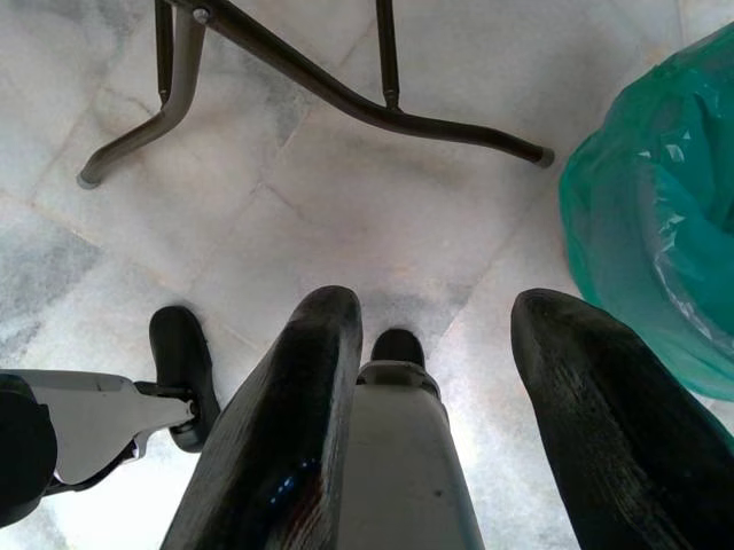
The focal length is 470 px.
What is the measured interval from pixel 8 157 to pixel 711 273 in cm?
85.2

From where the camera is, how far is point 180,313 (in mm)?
633

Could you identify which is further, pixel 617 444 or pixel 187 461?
pixel 187 461

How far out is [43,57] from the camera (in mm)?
667

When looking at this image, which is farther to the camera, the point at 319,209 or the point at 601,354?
the point at 319,209

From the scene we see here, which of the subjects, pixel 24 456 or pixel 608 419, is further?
pixel 24 456

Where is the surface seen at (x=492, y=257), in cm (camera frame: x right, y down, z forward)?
(16.8, -1.8, 62.0)

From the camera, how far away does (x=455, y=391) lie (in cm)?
61.6

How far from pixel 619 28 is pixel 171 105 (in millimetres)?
590

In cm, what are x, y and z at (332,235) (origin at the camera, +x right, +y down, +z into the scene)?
(-4.8, -4.8, 63.2)

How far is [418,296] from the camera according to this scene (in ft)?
2.047

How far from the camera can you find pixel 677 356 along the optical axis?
0.374 m

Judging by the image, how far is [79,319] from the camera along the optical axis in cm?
64.6

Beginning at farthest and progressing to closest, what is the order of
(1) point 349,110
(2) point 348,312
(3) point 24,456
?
(1) point 349,110 > (3) point 24,456 > (2) point 348,312

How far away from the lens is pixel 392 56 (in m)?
0.515

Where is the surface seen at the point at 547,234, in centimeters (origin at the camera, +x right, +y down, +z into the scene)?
(24.2, -4.9, 61.7)

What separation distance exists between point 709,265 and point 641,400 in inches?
13.86

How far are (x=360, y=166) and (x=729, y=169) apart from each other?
0.404 metres

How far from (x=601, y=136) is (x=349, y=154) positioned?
0.333m

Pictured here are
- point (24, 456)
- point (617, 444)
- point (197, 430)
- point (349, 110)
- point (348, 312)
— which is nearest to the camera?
point (617, 444)

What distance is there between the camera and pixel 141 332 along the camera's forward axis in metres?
0.641

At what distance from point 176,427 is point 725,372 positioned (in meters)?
0.606

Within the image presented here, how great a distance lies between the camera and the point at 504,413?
0.609m
